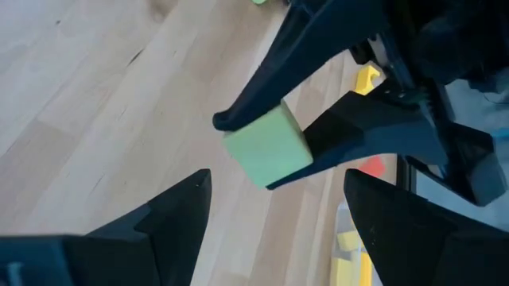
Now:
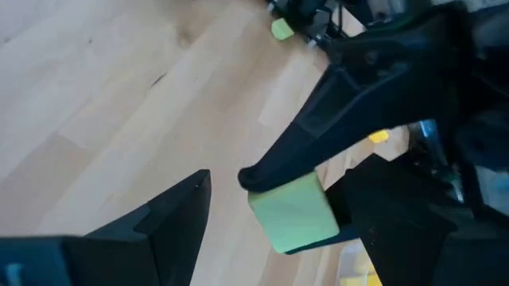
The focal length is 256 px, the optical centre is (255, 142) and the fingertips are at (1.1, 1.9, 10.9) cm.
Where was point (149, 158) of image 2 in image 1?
[136, 137]
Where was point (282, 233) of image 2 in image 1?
[260, 168]
